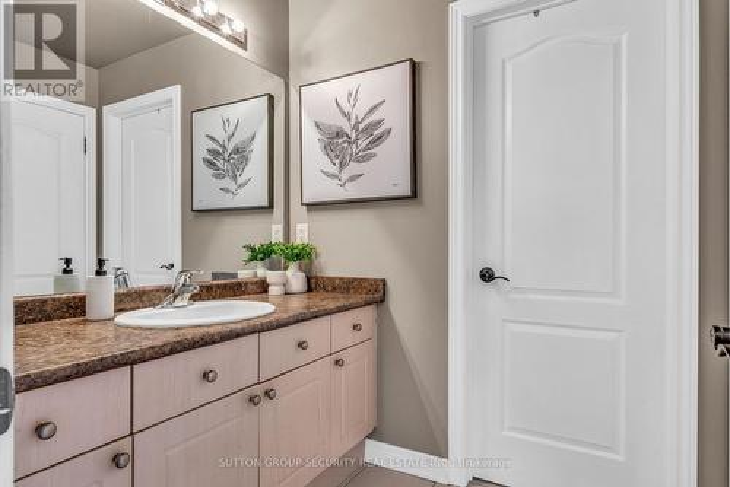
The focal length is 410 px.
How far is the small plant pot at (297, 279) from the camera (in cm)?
210.0
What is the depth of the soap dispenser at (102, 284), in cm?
131.1
